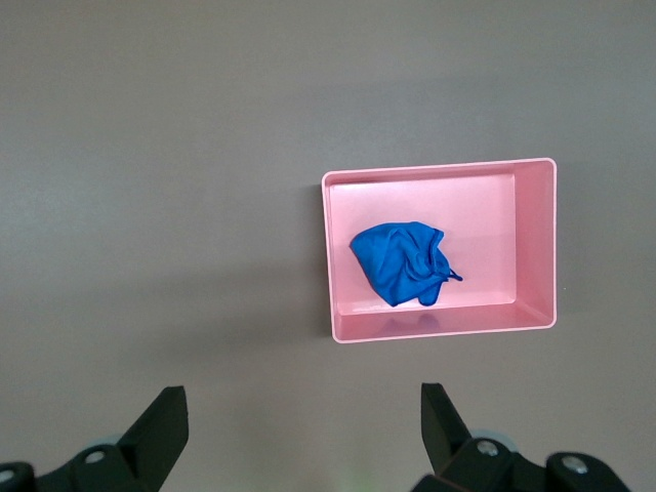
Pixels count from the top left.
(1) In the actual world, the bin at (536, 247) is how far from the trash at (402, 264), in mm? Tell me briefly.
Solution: Looks like 203 millimetres.
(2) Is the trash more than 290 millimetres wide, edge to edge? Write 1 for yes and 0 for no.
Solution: 0
